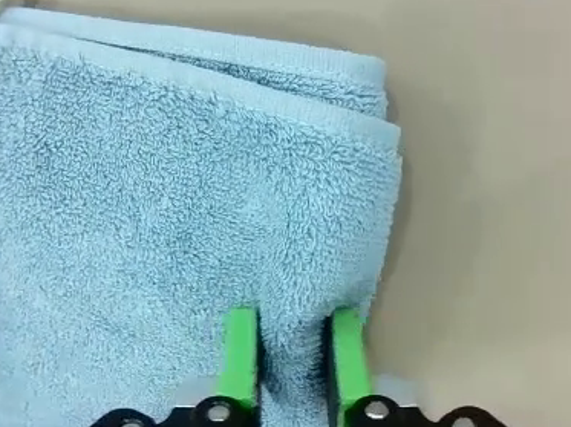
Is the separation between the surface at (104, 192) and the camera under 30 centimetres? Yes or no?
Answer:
yes
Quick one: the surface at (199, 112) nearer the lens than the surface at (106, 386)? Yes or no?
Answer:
yes
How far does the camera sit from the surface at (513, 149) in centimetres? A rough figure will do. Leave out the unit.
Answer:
15
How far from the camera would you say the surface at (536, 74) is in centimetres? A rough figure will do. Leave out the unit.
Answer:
14
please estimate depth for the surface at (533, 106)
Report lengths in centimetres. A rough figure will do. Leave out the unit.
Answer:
14
